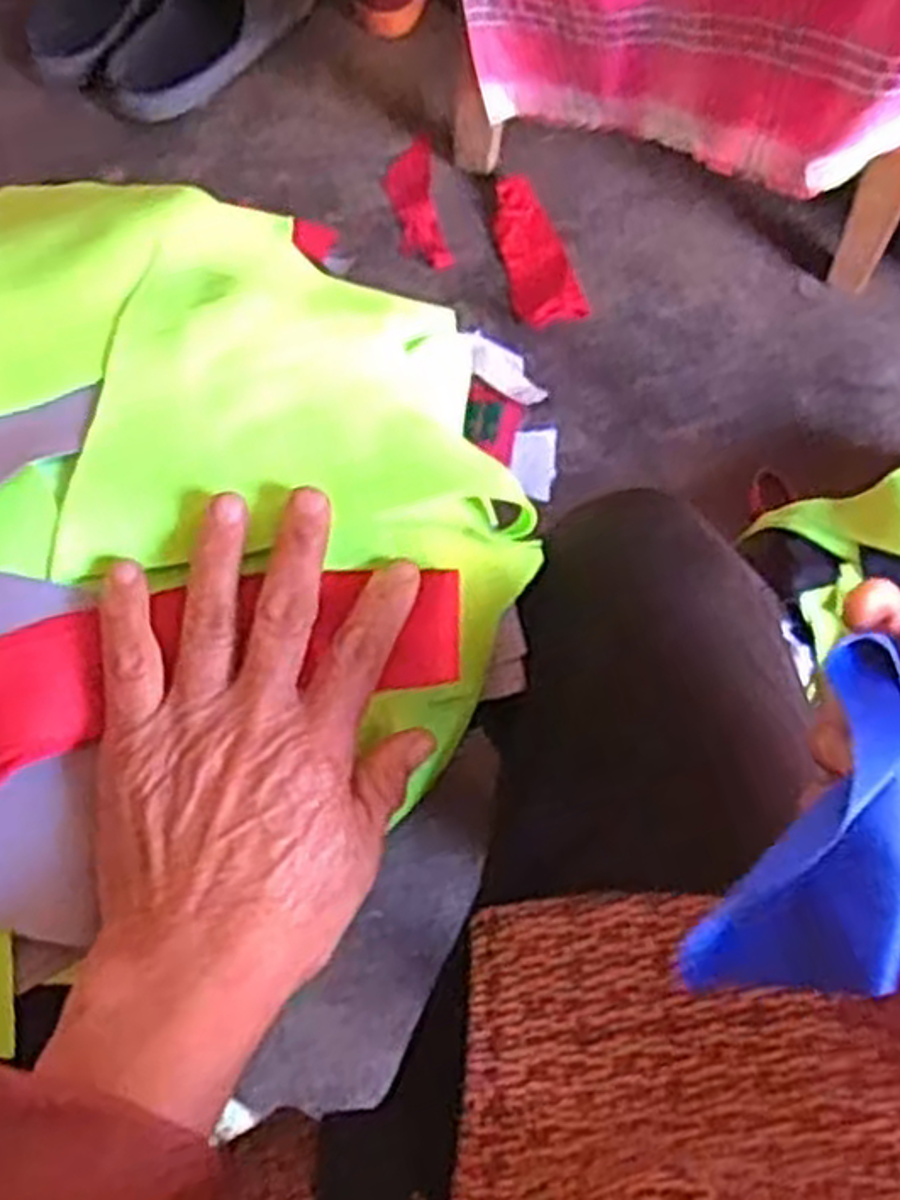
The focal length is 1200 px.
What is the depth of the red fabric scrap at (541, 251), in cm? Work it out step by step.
Opposite edges: (496, 178), (557, 324)
Physical size ≈ 13.9 cm
Size in the image = √((557 − 496)² + (324 − 178)²) = 158 px
Distance from the camera = focal length × physical size / size in the image = 1200 × 13.9 / 158 = 105.6 cm
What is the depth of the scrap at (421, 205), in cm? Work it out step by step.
Opposite edges: (411, 142), (434, 270)
Physical size ≈ 11.6 cm
Size in the image = √((434 − 411)² + (270 − 142)²) = 130 px
Distance from the camera = focal length × physical size / size in the image = 1200 × 11.6 / 130 = 107.1 cm
